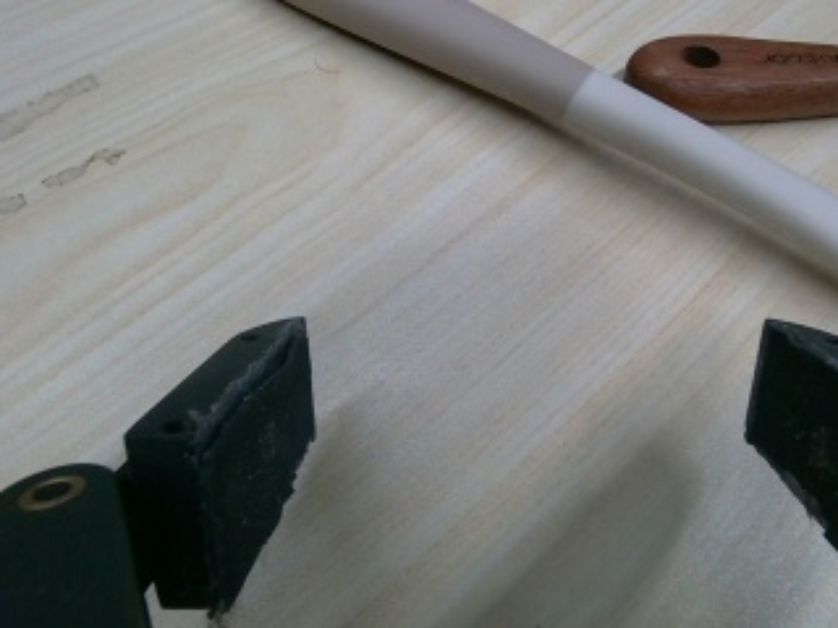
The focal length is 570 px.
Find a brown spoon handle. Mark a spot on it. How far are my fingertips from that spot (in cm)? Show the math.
Where the fingertips would meet: at (530, 351), depth ≈ 11.4 cm
Brown spoon handle: at (734, 79), depth ≈ 14.1 cm
Forward = object depth − fingertip depth = 14.1 − 11.4 = 2.7 cm
Right of the fingertips ≈ 5.4 cm
Down from the fingertips ≈ -6.6 cm
Distance = √(forward² + right² + down²) = √(2.7² + 5.4² + (-6.6)²) = 8.9 cm
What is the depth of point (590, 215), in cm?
13.6
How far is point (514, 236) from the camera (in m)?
0.13
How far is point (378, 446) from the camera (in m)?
0.11
